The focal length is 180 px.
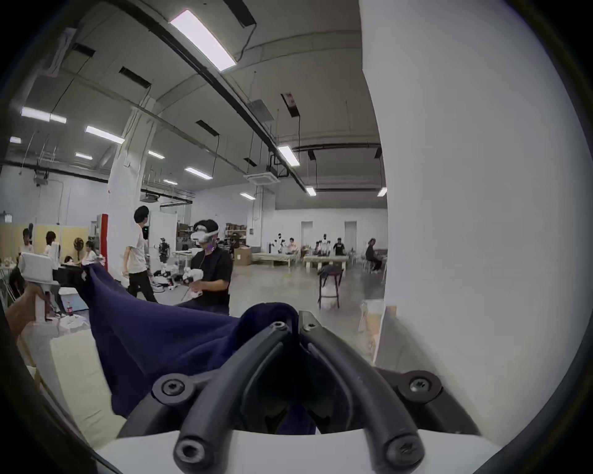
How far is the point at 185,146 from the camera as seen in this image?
20.169 feet

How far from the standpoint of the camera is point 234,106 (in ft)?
8.317

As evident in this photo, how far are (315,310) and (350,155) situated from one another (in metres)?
7.531

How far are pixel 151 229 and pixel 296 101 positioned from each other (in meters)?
5.818

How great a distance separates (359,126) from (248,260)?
733.6 centimetres

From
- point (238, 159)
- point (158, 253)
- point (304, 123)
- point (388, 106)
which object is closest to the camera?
point (388, 106)

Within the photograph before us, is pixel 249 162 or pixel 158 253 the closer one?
pixel 158 253

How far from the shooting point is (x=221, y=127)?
5.404m

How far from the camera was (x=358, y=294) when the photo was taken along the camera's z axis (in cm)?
373.6

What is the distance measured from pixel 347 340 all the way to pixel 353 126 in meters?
6.470

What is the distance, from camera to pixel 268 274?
6.055m

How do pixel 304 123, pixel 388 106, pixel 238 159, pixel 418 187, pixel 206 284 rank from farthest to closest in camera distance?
pixel 238 159
pixel 304 123
pixel 206 284
pixel 388 106
pixel 418 187

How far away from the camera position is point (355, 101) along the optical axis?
4.073m

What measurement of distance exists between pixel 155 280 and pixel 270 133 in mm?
6280

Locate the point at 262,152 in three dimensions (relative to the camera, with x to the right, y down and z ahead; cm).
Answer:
(-160.2, -399.7, 752.9)

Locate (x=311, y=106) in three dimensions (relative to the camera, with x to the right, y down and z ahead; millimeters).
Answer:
(460, -4133, 4544)

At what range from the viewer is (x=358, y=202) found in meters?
8.705

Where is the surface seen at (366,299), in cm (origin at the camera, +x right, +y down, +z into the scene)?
(147.6, 130.9, 338.5)

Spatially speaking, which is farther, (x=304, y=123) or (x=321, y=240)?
(x=321, y=240)

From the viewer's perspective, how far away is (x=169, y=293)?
3.027m

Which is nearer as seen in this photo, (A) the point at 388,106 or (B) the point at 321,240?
(A) the point at 388,106

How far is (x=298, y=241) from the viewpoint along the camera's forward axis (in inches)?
360.58

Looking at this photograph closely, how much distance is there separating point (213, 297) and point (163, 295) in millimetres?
2594
